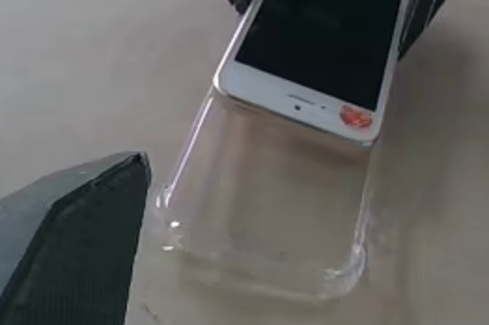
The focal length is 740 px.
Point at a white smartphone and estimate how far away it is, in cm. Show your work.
Position in the image: (318, 32)
Edges: (250, 3), (397, 58)
Span in pixels = √((397 − 250)² + (58 − 3)²) = 157 px
True span ≈ 5.7 cm
Depth = focal length × true span / span in pixels = 740 × 5.7 / 157 = 26.9 cm
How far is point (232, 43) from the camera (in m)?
0.25
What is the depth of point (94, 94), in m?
0.25
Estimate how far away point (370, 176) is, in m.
0.24
